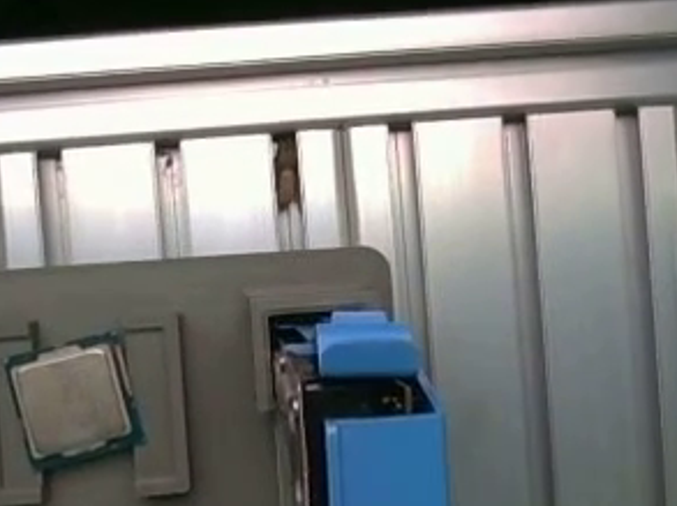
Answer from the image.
Q1. How far into the scene is the disk at (382, 470), counting from the camera? A rough figure will do.
A1. 6 inches

Q2. How far into the scene is the grey holder plate at (213, 396), counting from the camera? A rough figure will do.
A2. 12 inches

Q3. Is the processor chip at (72, 403) nearer than 5.1 inches to the camera or not? Reply YES or NO.
A3. NO

